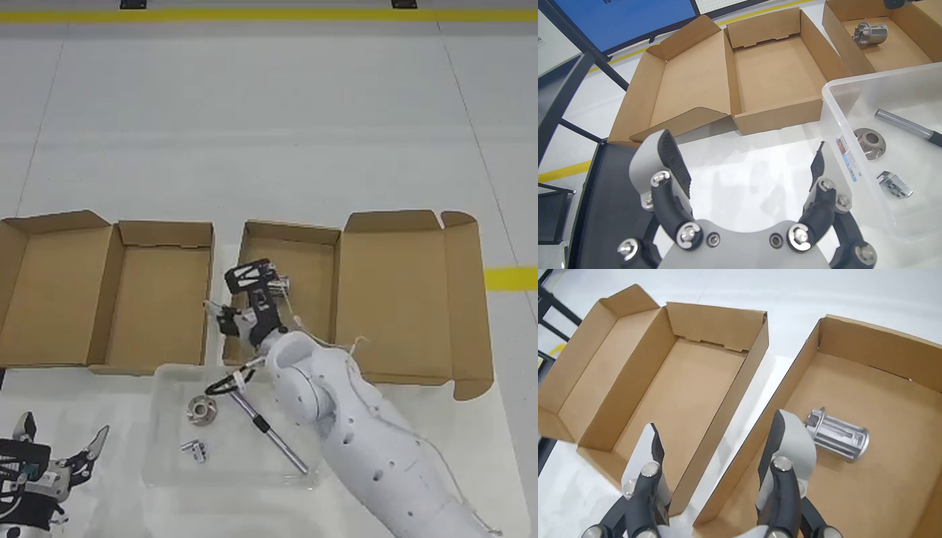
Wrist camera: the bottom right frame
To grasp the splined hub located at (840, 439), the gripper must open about 0.039m.
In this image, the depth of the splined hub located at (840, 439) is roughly 0.206m.
